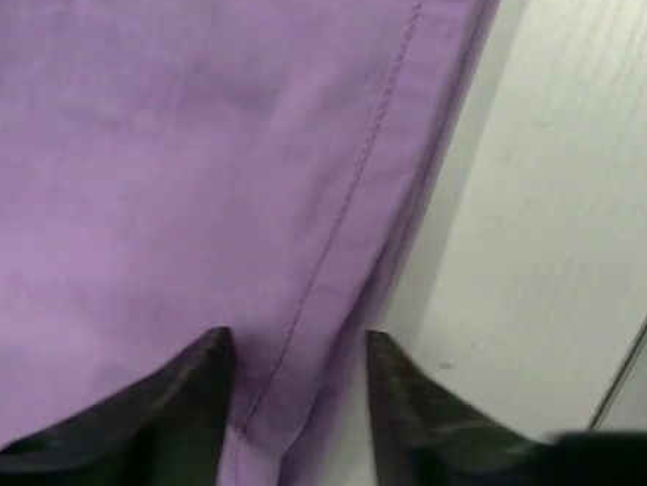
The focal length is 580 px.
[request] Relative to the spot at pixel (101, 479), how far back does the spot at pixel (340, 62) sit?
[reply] 87 millimeters
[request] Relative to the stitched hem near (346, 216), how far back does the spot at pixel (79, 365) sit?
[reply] 25 millimeters
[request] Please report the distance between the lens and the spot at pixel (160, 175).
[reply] 159 millimeters
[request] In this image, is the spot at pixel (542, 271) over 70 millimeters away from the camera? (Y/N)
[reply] Y
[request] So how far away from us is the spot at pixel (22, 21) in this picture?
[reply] 153 millimeters
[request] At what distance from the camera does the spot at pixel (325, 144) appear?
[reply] 152 millimeters
